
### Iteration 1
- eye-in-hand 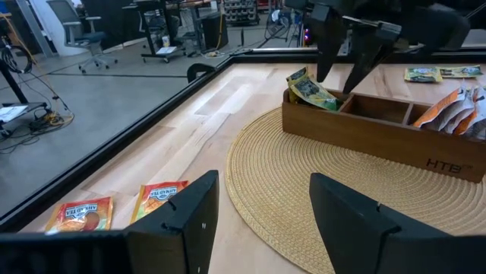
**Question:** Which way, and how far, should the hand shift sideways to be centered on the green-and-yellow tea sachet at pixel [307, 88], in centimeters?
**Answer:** From here, 8 cm to the right.


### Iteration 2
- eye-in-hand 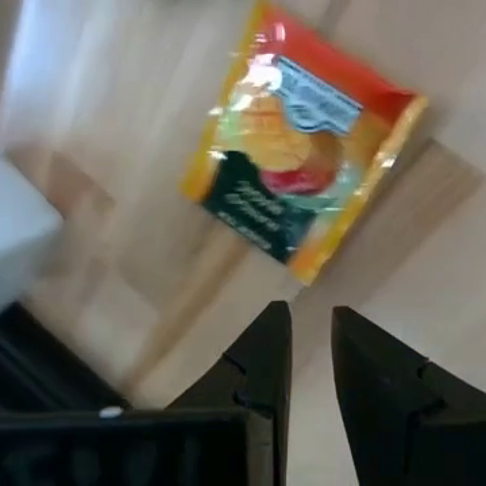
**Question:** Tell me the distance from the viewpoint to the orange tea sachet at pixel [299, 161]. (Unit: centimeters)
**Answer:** 18 cm or so.


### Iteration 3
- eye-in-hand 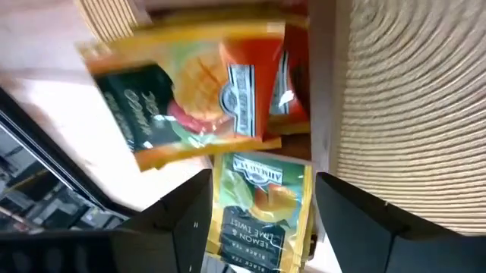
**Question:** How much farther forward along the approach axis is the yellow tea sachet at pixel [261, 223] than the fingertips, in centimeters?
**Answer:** Roughly 3 cm.

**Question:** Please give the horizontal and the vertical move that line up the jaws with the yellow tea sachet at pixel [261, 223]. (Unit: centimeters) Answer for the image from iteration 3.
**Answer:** Just 0 cm to the left and 5 cm down.

